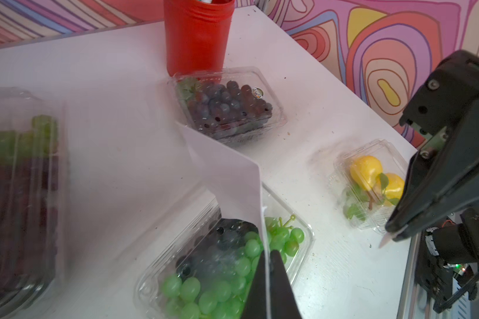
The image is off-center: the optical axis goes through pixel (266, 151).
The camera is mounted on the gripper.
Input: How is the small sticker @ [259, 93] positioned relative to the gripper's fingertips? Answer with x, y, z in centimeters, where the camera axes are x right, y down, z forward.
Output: -1.7, -14.5, 25.1
